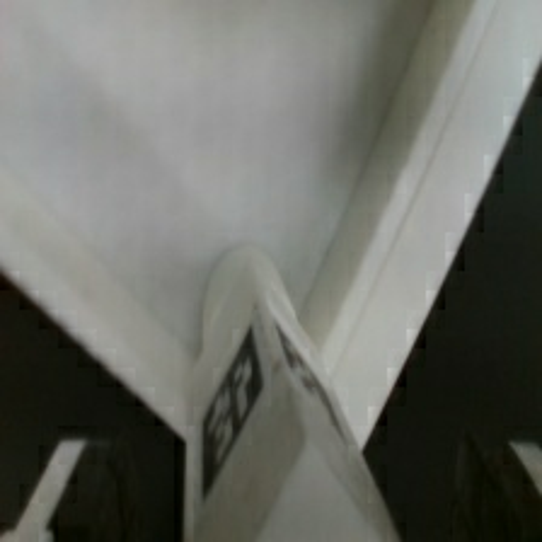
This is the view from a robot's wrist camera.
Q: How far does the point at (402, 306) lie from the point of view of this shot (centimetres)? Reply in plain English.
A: It's 13.5 centimetres away.
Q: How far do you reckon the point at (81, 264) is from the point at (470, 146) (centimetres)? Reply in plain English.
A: Close to 13.2 centimetres.
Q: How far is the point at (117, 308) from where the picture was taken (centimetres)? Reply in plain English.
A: Approximately 12.7 centimetres.
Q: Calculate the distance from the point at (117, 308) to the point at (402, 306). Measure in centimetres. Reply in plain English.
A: Best guess: 9.8 centimetres.
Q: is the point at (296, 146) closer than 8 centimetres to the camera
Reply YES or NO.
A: NO
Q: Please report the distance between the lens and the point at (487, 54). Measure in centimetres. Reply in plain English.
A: Roughly 12.6 centimetres.
